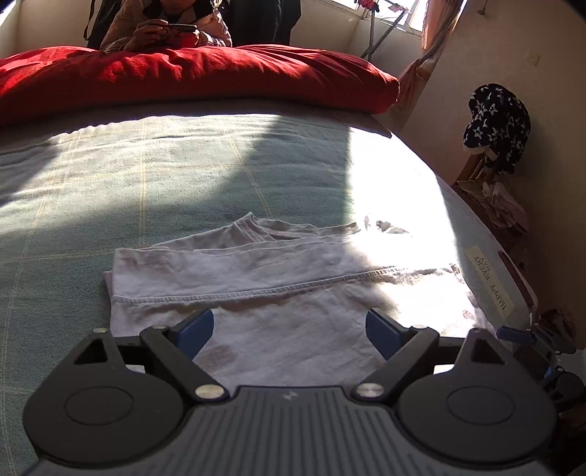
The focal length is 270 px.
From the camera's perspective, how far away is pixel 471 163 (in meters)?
1.055

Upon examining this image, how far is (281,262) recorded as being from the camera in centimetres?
29.0

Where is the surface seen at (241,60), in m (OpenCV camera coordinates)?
(-0.121, -0.464, 0.558)

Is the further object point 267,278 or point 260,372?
point 267,278

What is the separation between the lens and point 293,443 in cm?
4.4

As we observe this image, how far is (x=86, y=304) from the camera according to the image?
0.196 m

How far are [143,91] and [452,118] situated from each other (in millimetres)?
1678

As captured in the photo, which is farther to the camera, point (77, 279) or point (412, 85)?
point (412, 85)

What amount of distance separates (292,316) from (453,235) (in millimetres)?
397

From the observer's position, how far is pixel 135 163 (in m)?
0.350

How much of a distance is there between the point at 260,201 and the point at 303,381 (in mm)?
234

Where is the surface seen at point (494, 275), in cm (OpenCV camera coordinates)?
(41.5, 5.6, 43.8)

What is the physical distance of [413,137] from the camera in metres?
1.671

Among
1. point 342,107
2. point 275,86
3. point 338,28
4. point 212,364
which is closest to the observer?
point 212,364

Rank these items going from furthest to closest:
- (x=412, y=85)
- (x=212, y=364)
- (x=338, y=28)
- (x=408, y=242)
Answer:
1. (x=338, y=28)
2. (x=412, y=85)
3. (x=408, y=242)
4. (x=212, y=364)

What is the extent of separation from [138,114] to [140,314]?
459mm

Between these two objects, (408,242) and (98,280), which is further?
(408,242)

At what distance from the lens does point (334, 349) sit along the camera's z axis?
23.4 cm

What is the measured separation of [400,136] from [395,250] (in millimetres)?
1769

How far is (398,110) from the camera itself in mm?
1778

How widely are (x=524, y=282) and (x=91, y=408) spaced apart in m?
0.789

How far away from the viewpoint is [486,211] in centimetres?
92.2

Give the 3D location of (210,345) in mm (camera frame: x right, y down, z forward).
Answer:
(-64, 79, 205)
